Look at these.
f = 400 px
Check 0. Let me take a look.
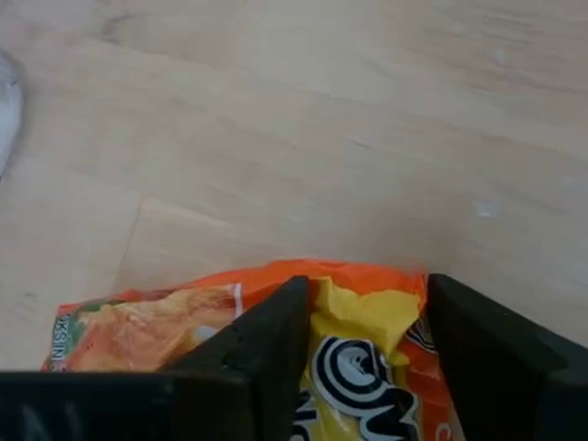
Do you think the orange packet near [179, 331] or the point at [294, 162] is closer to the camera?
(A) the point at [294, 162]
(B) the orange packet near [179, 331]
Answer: B
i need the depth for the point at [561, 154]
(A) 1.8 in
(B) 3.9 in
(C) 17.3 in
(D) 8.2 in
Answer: B
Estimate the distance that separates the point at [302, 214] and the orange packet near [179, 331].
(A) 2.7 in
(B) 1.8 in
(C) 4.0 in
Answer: B
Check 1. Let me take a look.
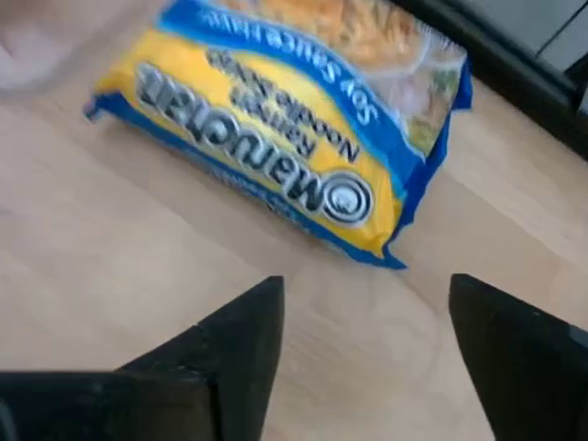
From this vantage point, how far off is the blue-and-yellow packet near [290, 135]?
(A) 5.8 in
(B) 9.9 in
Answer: A
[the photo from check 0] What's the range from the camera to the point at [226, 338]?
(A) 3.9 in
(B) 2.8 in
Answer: B
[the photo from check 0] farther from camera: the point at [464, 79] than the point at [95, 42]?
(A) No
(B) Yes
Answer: A
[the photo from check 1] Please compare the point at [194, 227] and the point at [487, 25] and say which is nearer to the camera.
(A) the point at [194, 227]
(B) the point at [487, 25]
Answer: A
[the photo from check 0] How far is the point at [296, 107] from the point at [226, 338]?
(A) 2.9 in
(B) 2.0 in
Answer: A
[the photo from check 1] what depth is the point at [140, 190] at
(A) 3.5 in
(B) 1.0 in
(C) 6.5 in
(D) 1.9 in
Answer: C
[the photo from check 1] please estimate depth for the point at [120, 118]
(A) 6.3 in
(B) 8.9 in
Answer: A
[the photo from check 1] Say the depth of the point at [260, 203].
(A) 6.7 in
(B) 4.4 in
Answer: A
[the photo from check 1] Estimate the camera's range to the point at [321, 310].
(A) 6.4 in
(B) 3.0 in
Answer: A
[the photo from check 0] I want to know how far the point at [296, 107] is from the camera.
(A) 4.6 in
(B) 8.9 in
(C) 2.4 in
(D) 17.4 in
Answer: A
